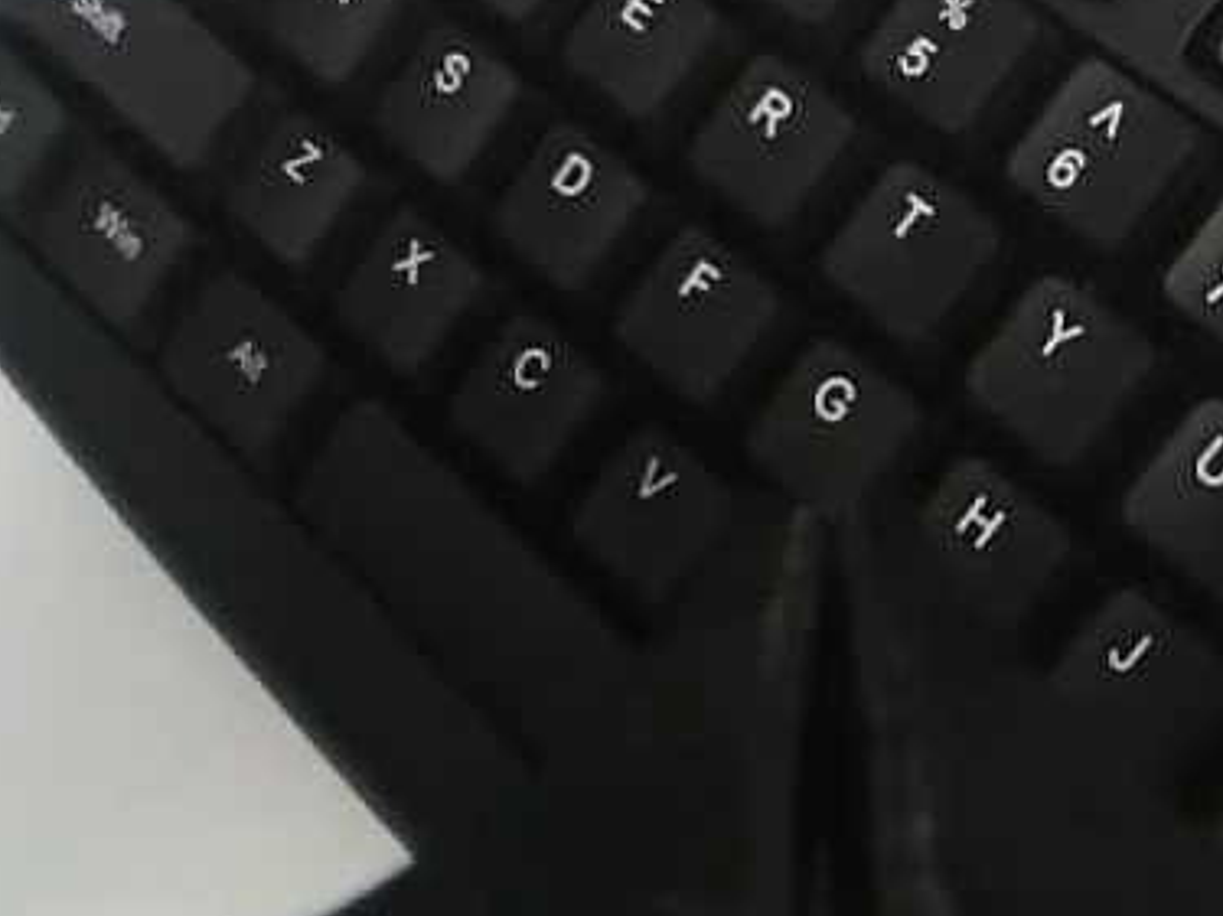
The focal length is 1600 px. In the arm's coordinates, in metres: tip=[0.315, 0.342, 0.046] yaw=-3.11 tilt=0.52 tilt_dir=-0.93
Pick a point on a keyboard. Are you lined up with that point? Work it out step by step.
Keyboard: at (748, 122)
Spot straight below the gripper: (940, 621)
Error right in the picture ≈ -0.021 m
Error up in the picture ≈ 0.051 m
Picture right, in the arm's axes = (cos(yaw), sin(yaw)) = (cos(-3.11), sin(-3.11)) = (-1.000, -0.032)
Picture up, in the arm's axes = (-sin(yaw), cos(yaw)) = (0.032, -1.000)
Move = error right × picture right + error up × picture up = -0.021 × (-1.000, -0.032) + 0.051 × (0.032, -1.000) = (0.023, -0.050) m
New position = tip + move = (0.315, 0.342) + (0.023, -0.050) = (0.338, 0.292) m
Length of the move = √(0.023² + (-0.050)²) = 0.055 m
Lined up (within 0.02 m)? 0.055 ≥ 0.02, so no
